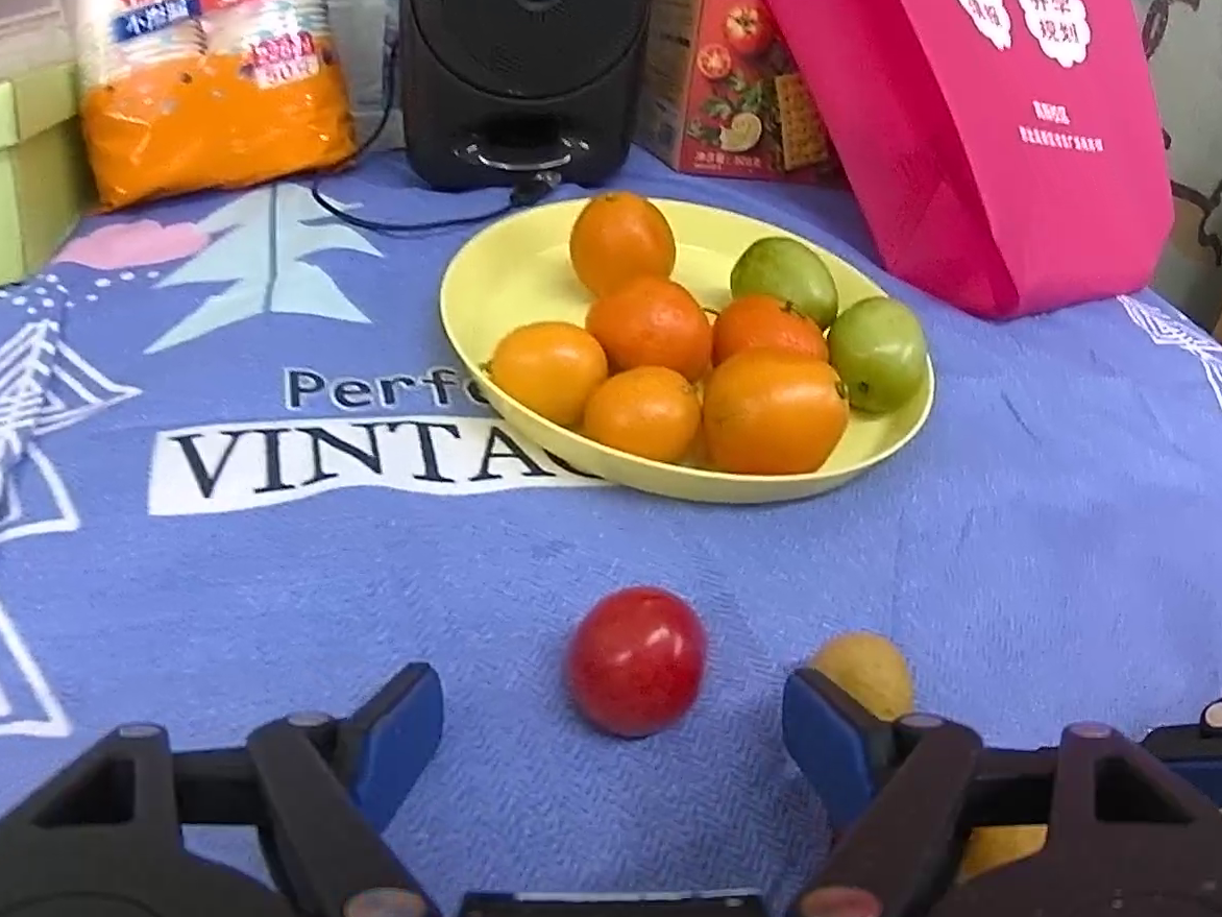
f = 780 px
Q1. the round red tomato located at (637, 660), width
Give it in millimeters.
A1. 29

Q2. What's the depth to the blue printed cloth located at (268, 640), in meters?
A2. 0.165

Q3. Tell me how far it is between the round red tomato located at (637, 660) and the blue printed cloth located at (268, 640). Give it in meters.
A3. 0.084

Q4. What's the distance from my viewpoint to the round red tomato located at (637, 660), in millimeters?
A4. 152

